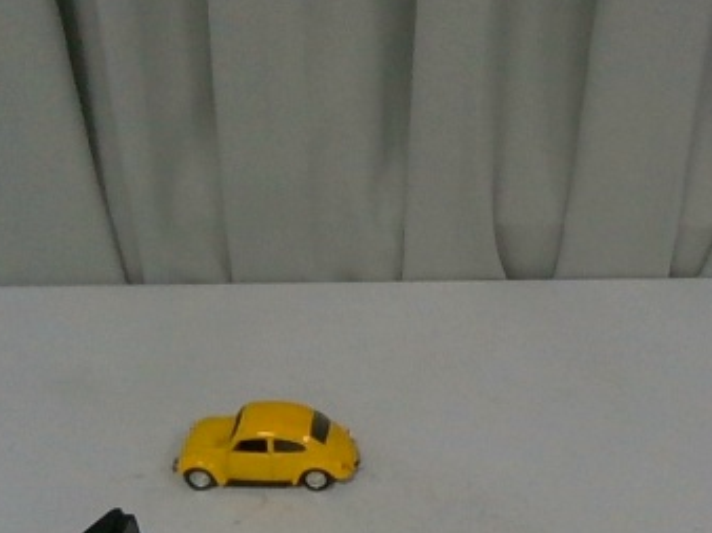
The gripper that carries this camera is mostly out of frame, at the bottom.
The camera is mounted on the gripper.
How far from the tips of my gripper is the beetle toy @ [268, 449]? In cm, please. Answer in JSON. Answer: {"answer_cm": 36.7}
